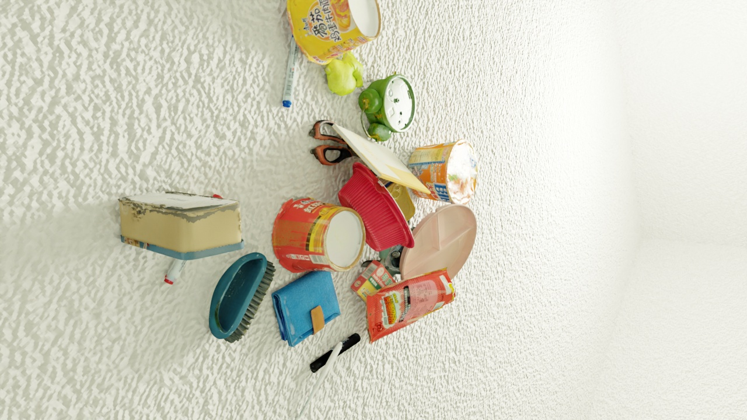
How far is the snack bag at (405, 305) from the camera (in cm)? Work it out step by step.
Edges: (366, 320), (451, 279)
Physical size across the line of sight ≈ 19.5 cm
Apparent size = √((451 − 366)² + (320 − 279)²) = 94 px
Focal length ≈ 540 px
Distance from the camera = focal length × physical size ÷ apparent size = 540 × 19.5 ÷ 94 = 112.0 cm
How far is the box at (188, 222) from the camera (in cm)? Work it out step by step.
Edges: (120, 229), (241, 223)
Physical size across the line of sight ≈ 15.0 cm
Apparent size = √((241 − 120)² + (229 − 223)²) = 121 px
Distance from the camera = focal length × physical size ÷ apparent size = 540 × 15.0 ÷ 121 = 66.9 cm
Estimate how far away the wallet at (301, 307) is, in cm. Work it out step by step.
Edges: (277, 322), (335, 289)
Physical size across the line of sight ≈ 11.9 cm
Apparent size = √((335 − 277)² + (322 − 289)²) = 67 px
Distance from the camera = focal length × physical size ÷ apparent size = 540 × 11.9 ÷ 67 = 95.9 cm
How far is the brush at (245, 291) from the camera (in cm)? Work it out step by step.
Edges: (259, 253), (216, 338)
Physical size across the line of sight ≈ 14.5 cm
Apparent size = √((259 − 216)² + (338 − 253)²) = 95 px
Distance from the camera = focal length × physical size ÷ apparent size = 540 × 14.5 ÷ 95 = 82.4 cm
